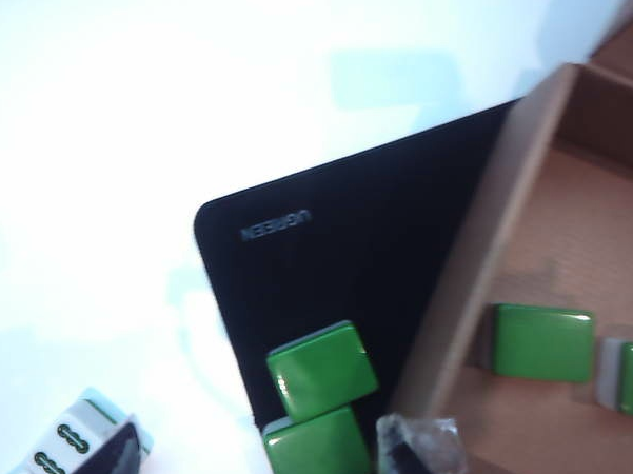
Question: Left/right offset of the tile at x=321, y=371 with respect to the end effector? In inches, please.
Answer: right by 0.6 inches

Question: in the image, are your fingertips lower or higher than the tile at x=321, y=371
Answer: lower

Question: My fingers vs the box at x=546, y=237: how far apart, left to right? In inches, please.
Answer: right by 5.0 inches

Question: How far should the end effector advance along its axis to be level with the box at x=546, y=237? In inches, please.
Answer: 5.9 inches

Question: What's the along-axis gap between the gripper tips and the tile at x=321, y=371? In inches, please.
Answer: 3.9 inches

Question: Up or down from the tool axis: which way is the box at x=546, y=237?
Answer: down

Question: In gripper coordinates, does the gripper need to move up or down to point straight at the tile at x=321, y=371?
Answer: down

